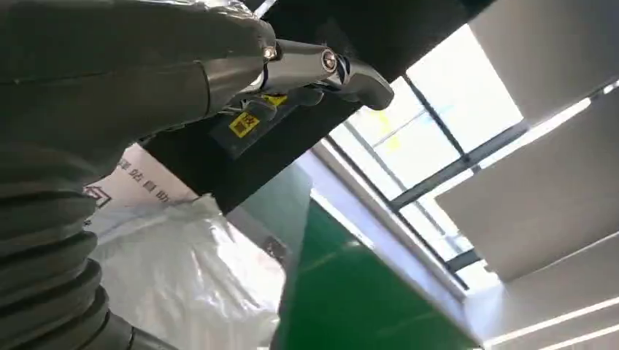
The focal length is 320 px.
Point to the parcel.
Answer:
(182, 270)

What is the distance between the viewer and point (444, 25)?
0.281 metres
